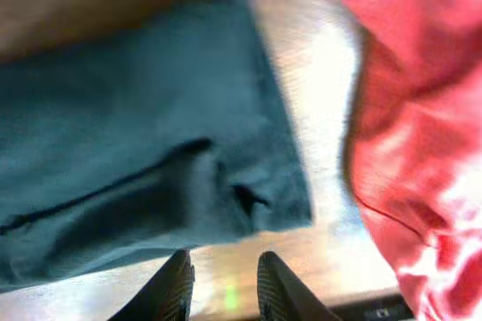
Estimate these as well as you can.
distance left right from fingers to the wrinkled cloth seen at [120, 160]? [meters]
Left 0.056 m
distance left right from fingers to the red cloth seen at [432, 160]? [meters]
Right 0.088 m
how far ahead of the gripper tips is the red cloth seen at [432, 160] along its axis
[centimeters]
Approx. 4.0 cm
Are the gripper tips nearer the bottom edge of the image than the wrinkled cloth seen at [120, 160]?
Yes
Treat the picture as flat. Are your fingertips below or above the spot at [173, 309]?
Above
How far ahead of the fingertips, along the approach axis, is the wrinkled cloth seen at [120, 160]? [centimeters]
Approx. 7.0 cm
